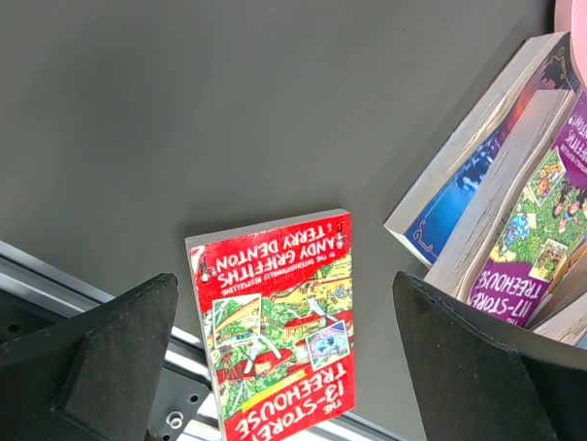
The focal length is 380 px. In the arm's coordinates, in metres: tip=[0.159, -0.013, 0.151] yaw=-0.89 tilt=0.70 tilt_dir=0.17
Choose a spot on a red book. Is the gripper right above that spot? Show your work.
Red book: at (273, 281)
Where the gripper would land: (212, 210)
Gap right in the image: about 0.039 m
Gap up in the image: about -0.055 m
Image right, in the arm's axes = (cos(yaw), sin(yaw)) = (cos(-0.89), sin(-0.89)) = (0.629, -0.777)
Image up, in the arm's axes = (-sin(yaw), cos(yaw)) = (0.777, 0.629)
Move = gap right * image right + gap up * image up = 0.039 * (0.629, -0.777) + (-0.055) * (0.777, 0.629) = (-0.018, -0.065) m
Target = tip + move = (0.159, -0.013) + (-0.018, -0.065) = (0.141, -0.078) m
Length of the move = sqrt((-0.018)^2 + (-0.065)^2) = 0.067 m
Lined up (within 0.02 m)? 0.067 >= 0.02, so no
